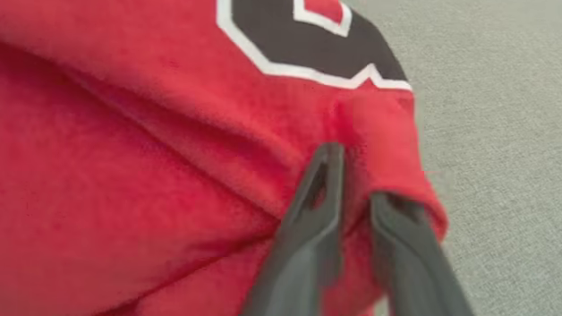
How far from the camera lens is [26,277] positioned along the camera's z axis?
0.325 feet

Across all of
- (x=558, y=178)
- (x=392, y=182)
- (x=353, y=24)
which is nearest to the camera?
(x=392, y=182)

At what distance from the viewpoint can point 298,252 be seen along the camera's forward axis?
0.075m

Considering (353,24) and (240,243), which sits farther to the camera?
(353,24)

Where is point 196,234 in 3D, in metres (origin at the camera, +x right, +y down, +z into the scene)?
(-0.018, 0.017, 0.103)

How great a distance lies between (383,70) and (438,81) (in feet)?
0.719

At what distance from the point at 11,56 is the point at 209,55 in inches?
1.63

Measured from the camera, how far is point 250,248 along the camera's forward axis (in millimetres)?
106

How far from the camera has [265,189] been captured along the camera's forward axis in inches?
4.04

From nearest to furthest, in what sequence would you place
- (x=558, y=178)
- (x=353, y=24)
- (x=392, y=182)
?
(x=392, y=182), (x=353, y=24), (x=558, y=178)

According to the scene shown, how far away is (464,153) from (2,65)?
0.851ft

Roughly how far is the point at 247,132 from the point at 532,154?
28.4 cm

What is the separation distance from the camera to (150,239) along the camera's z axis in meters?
0.102

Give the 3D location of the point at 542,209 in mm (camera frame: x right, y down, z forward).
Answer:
(172, 35, 274)

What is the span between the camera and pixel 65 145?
101 millimetres

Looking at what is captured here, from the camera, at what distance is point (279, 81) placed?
0.365 feet

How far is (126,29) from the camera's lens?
0.096 metres

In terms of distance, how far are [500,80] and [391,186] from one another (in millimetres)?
336

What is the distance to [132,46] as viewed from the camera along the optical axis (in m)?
0.095

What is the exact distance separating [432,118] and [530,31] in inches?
11.15

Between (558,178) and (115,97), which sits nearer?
(115,97)

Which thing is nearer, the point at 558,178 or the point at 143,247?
the point at 143,247

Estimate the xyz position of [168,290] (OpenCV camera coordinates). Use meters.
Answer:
(-0.025, 0.030, 0.106)
